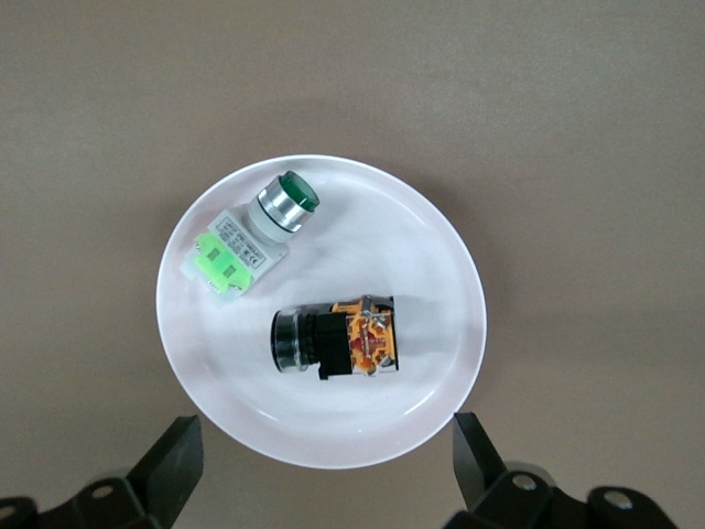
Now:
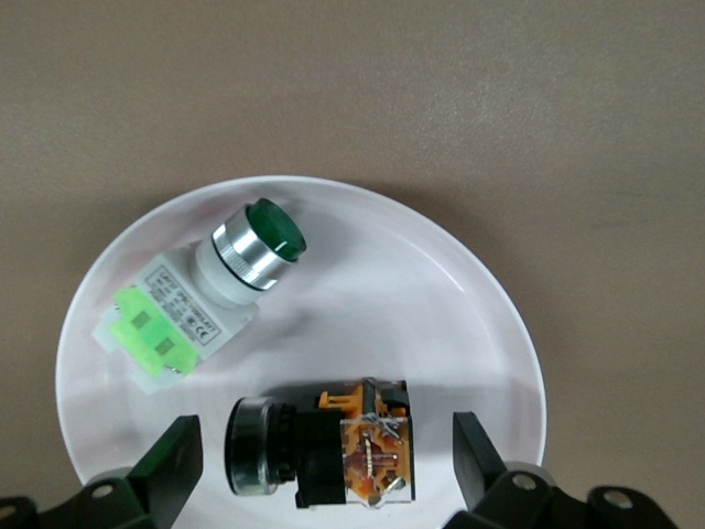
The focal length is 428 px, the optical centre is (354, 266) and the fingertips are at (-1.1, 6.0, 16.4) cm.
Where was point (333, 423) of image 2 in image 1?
[341, 319]
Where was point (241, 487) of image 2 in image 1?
[284, 367]
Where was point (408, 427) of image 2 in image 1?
[391, 318]
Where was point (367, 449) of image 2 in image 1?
[365, 336]
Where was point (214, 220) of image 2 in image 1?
[258, 187]
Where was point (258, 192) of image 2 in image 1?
[285, 167]
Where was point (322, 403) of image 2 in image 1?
[334, 309]
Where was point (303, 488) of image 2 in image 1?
[324, 364]
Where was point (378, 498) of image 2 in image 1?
[374, 370]
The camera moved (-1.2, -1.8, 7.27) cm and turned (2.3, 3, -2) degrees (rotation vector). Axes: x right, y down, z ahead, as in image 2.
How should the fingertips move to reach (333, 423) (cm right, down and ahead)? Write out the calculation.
In image 1: (341, 319)
Lens distortion: small
With the camera's turn undone = (341, 319) rotated by (-2.3, -3, 2) degrees = (316, 336)
Shift in y = 336 - 423 = -87 px
Pixels from centre = 336 - 266 = 70 px
Depth = (focal length · move down - pixels from centre · move ahead) / shift = (428 · (-1.8) - 70 · 7.27) / (-87) = (-770.4 - 508.9) / (-87) = -1279.3 / (-87) = 14.7 cm
Right of the camera = (x - centre x) · depth / focal length = (333 - 354) · 14.7 / 428 = -0.7 cm
Down from the camera = (y - centre y) · depth / focal length = (423 - 266) · 14.7 / 428 = 5.4 cm
Offset = (right, down, depth) - fingertips = (-0.7, 5.4, 14.7) - (-1.1, 6.0, 16.4) = (0.4, -0.6, -1.7) cm
Is that point where the fingertips would close? yes
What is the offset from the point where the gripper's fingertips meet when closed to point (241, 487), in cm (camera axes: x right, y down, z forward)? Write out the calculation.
In image 1: (284, 367)
Lens distortion: small
With the camera's turn undone = (284, 367) rotated by (-2.3, -3, 2) degrees = (256, 384)
Shift in y = 384 - 487 = -103 px
Pixels from centre = 384 - 266 = 118 px
Depth = (focal length · move down - pixels from centre · move ahead) / shift = (428 · (-1.8) - 118 · 7.27) / (-103) = (-770.4 - 857.86) / (-103) = -1628.26 / (-103) = 15.8 cm
Right of the camera = (x - centre x) · depth / focal length = (241 - 354) · 15.8 / 428 = -4.2 cm
Down from the camera = (y - centre y) · depth / focal length = (487 - 266) · 15.8 / 428 = 8.2 cm
Offset = (right, down, depth) - fingertips = (-4.2, 8.2, 15.8) - (-1.1, 6.0, 16.4) = (-3.1, 2.2, -0.6) cm
Is that point where the fingertips would close? no
